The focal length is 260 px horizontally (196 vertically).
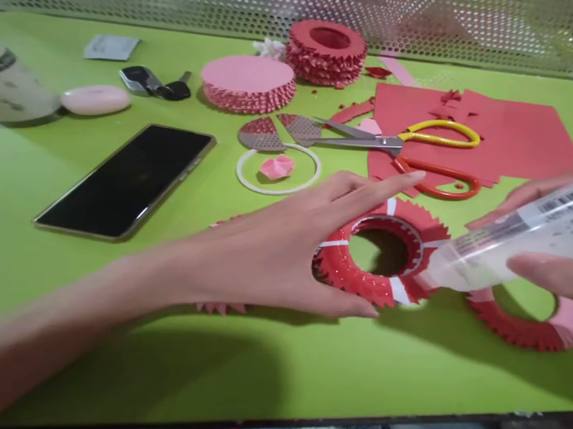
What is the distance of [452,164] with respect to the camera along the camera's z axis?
0.27 metres

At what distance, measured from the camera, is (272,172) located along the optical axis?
0.912ft

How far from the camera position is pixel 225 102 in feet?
1.09

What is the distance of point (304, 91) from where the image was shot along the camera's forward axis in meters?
0.37

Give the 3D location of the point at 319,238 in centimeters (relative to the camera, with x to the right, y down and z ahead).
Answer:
(2.1, 2.0, 16.6)

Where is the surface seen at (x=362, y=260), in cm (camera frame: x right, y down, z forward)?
(7.0, 5.7, 23.8)

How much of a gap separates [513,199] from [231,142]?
29.2 cm

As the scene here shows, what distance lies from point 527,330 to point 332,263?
0.18 meters

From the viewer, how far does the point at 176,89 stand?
370 mm

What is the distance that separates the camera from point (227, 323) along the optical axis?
0.723 ft

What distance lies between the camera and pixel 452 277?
0.15 meters

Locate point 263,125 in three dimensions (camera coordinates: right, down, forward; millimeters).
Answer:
(-30, -161, 366)

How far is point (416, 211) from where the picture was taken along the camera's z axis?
0.652 ft

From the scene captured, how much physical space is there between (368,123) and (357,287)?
0.27 m

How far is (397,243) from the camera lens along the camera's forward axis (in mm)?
237

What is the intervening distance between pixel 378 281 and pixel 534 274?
95mm
